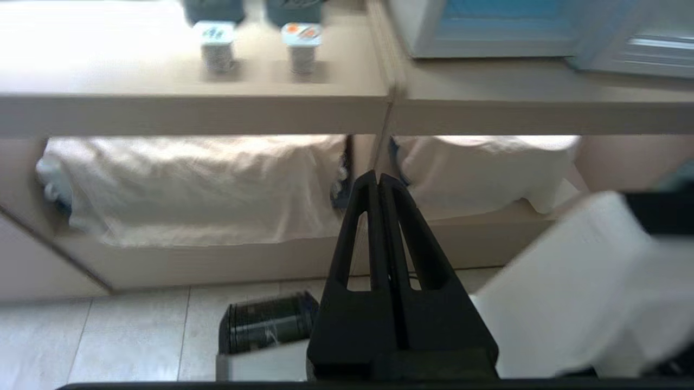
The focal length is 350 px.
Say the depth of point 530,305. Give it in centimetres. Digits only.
35.7
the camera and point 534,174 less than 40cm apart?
no
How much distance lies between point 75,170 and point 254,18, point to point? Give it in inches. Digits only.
23.0
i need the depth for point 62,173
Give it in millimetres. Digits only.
863
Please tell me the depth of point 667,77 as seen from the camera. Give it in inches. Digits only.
29.9
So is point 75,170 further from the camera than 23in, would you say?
yes
